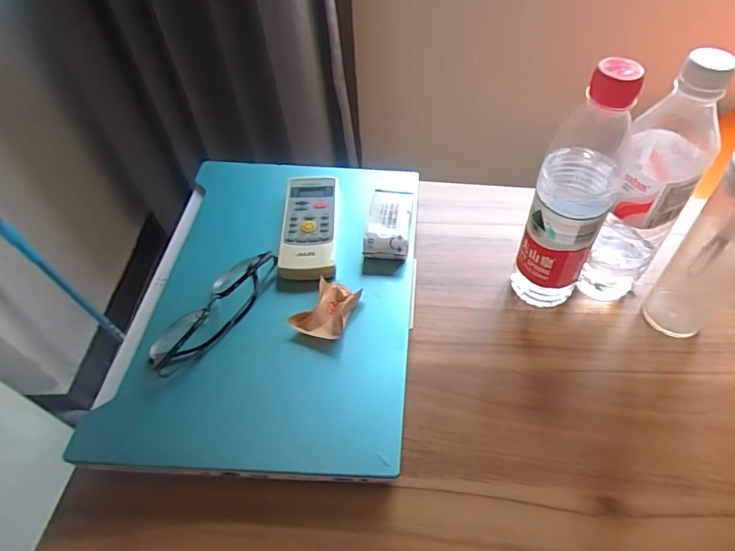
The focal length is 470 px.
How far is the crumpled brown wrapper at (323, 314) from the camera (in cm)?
42.4
